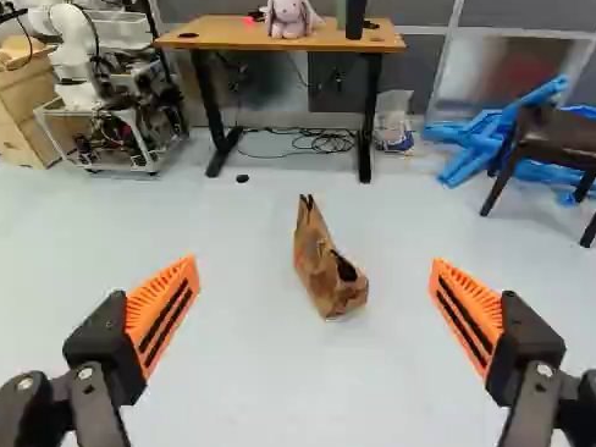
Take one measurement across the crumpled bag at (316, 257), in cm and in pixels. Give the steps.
Physical size ≈ 35.9 cm
Edges: (295, 224), (352, 310)
Apparent size = √((352 − 295)² + (310 − 224)²) = 103 px
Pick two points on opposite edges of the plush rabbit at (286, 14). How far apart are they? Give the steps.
Physical size ≈ 19.9 cm
Edges: (267, 28), (308, 1)
Apparent size = √((308 − 267)² + (28 − 1)²) = 49 px
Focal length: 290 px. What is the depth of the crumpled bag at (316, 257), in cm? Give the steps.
Depth = focal length × physical size ÷ apparent size = 290 × 35.9 ÷ 103 = 101.1 cm
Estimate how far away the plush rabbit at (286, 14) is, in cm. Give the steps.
Depth = focal length × physical size ÷ apparent size = 290 × 19.9 ÷ 49 = 117.8 cm
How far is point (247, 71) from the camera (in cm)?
184.7
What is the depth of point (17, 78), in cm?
146.1
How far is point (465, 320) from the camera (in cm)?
14.0
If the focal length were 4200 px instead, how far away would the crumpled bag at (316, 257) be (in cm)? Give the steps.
Depth = focal length × physical size ÷ apparent size = 4200 × 35.9 ÷ 103 = 1463.9 cm
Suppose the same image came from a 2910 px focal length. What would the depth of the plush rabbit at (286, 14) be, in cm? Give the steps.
Depth = focal length × physical size ÷ apparent size = 2910 × 19.9 ÷ 49 = 1181.8 cm
